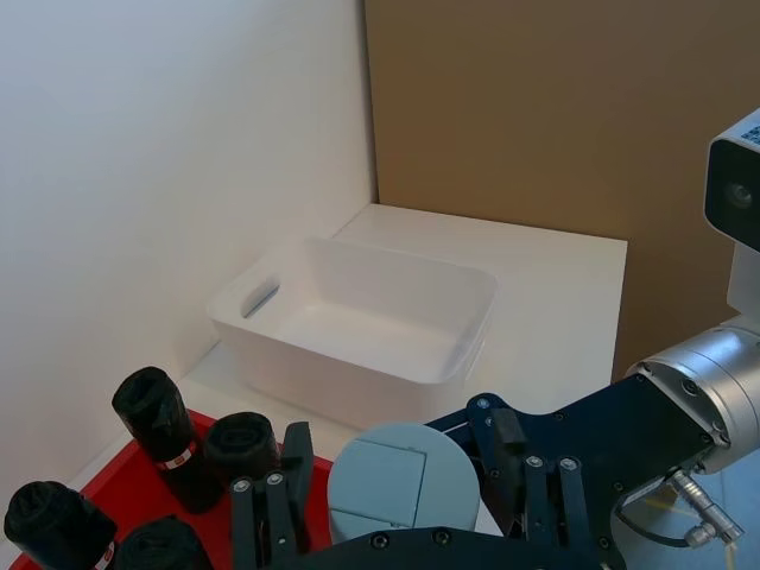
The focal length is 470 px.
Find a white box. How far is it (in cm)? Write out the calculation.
Pixel: (362, 335)
Endpoints: (326, 415), (365, 246)
Size in pixels = √((365 − 326)² + (415 − 246)²) = 173 px
True size ≈ 22.1 cm
Distance from the camera = focal length × true size / size in pixels = 470 × 22.1 / 173 = 60.0 cm
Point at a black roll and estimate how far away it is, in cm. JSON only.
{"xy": [149, 404], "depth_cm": 35.4}
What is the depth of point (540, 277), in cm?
73.3
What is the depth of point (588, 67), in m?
0.697
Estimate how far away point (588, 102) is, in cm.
72.1
